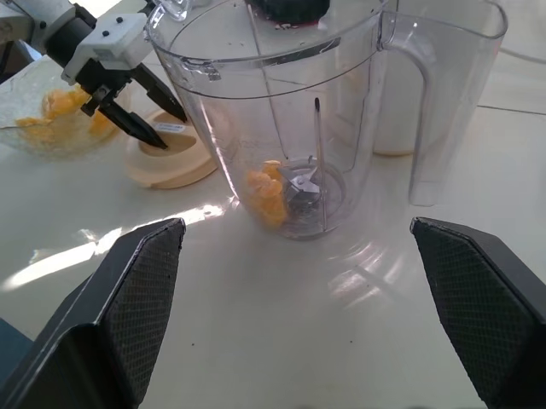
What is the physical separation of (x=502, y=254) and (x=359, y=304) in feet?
0.609

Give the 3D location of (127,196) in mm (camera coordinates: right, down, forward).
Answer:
(-151, -9, 359)

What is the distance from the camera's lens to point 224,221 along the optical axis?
0.313 meters

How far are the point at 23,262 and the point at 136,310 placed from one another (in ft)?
1.158

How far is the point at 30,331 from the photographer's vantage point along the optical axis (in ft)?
0.947

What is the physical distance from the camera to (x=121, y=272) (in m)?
0.065

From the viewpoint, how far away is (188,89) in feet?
0.500

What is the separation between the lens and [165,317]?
81 millimetres

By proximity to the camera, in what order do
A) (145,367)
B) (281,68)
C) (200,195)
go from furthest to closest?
(200,195) > (281,68) > (145,367)

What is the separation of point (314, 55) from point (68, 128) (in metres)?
0.402

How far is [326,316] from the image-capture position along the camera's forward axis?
243mm

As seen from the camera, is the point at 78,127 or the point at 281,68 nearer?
the point at 281,68

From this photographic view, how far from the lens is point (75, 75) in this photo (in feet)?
0.987

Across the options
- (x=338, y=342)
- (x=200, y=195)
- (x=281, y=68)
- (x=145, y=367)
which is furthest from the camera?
(x=200, y=195)

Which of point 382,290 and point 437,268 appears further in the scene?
point 382,290

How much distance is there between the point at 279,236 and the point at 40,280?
0.234 metres

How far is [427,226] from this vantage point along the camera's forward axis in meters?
0.091

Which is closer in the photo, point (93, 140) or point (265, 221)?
point (265, 221)

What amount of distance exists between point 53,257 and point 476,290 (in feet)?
1.215

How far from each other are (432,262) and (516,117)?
0.306 meters

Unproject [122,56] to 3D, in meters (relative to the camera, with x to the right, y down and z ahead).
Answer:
(-0.121, -0.122, 0.275)

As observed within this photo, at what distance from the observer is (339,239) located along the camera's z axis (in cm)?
27.8

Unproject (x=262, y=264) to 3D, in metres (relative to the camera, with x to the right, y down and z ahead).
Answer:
(-0.006, 0.050, 0.279)
